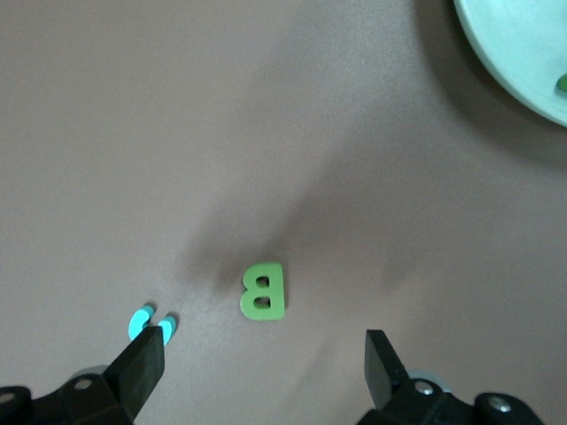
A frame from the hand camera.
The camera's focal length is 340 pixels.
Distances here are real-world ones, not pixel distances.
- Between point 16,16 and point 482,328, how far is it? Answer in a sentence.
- Point 16,16 lies at a distance from point 482,328 of about 32.2 cm.
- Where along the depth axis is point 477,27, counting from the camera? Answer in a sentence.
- Point 477,27 lies at roughly 16.7 cm from the camera.
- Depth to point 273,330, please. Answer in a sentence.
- Relative to the camera, point 273,330 sits at a depth of 20.1 cm.
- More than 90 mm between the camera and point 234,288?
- Yes
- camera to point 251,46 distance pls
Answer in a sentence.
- The z-distance from the camera to point 251,46 is 19.3 cm.
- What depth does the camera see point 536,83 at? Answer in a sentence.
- Relative to the camera, point 536,83 sits at a depth of 18.3 cm.
